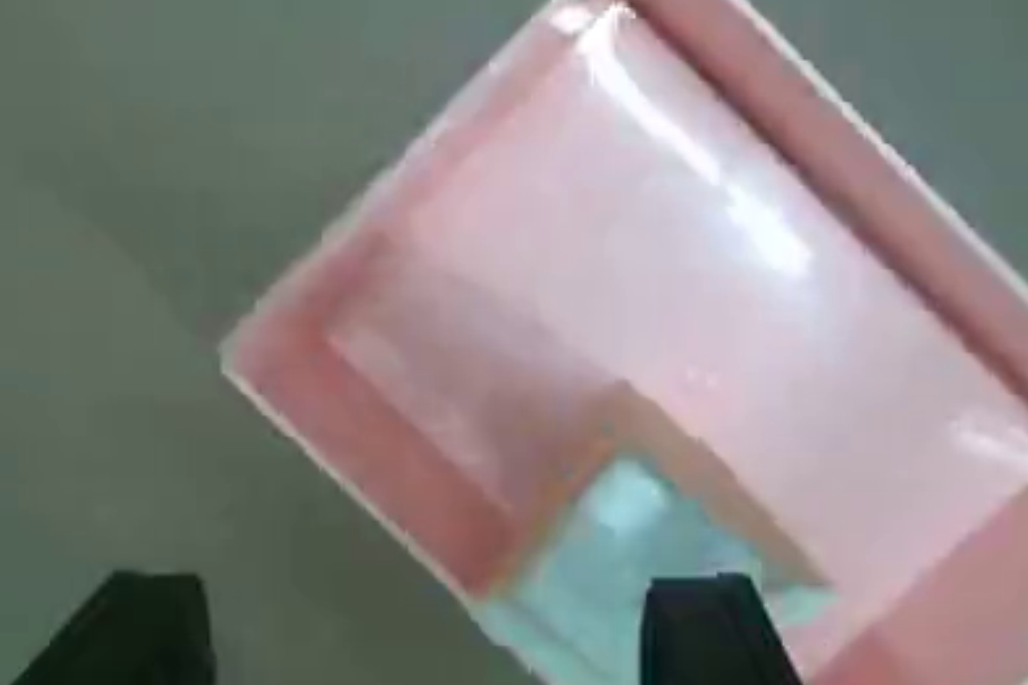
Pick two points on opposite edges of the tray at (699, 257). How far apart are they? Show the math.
Physical size ≈ 23.2 cm
Opposite edges: (503, 644), (943, 204)
Apparent size = √((943 − 503)² + (644 − 204)²) = 622 px
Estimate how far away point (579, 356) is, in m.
0.49
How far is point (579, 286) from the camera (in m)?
0.48
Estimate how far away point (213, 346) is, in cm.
49.9
